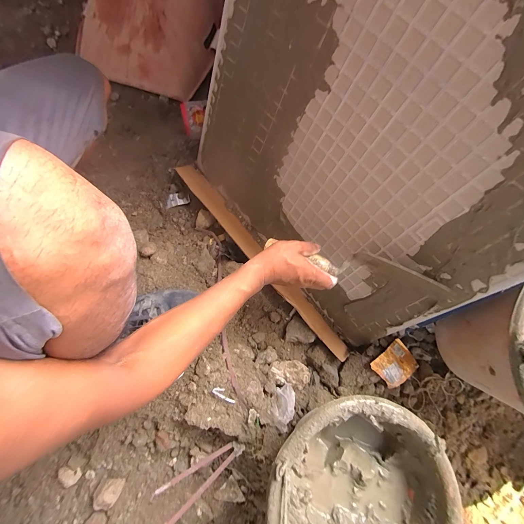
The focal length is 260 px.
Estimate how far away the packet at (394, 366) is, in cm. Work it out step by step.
Edges: (381, 378), (409, 351)
Real size ≈ 8.0 cm
Size in the image = √((409 - 381)² + (378 - 351)²) = 39 px
Depth = focal length · real size / size in the image = 260 · 8.0 / 39 = 53.3 cm
